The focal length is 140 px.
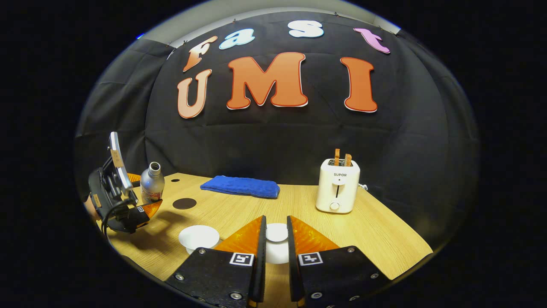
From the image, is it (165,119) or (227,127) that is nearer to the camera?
(227,127)

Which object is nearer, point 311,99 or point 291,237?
point 291,237

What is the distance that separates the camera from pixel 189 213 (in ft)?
1.179

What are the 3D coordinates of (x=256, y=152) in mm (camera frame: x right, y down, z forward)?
(-86, -28, 635)

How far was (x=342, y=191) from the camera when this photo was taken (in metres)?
0.348

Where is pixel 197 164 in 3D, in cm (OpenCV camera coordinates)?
(-47.2, 4.9, 73.5)

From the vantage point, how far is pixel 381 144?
0.463 metres

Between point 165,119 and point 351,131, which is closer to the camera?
point 351,131

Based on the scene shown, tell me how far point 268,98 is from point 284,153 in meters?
0.291

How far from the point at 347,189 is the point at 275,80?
55.3cm

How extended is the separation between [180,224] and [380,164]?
0.812 metres

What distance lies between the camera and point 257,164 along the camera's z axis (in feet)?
2.143

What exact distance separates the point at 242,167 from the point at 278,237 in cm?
59.3

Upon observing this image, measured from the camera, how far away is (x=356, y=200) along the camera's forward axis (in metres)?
0.431

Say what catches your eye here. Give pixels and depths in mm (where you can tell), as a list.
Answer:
- dark round coaster [184,203]: 413 mm
- white teacup lid [277,232]: 115 mm
- folded blue cloth [240,187]: 567 mm
- white toaster [337,188]: 354 mm
- wooden table [376,235]: 217 mm
- open teacup [198,236]

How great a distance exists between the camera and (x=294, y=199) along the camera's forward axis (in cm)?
50.9

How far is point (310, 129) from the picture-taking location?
54.7cm

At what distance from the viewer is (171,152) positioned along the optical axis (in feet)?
2.520
